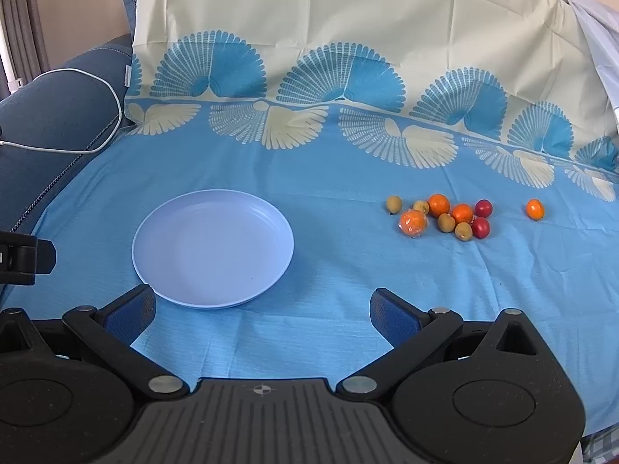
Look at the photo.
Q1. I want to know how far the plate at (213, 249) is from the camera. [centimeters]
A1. Roughly 40.0 cm.

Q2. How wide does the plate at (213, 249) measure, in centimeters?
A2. Close to 19.2 cm.

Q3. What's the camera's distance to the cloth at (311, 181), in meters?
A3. 0.513 m.

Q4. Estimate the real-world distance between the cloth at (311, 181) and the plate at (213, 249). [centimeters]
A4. Straight line: 20.1 cm.

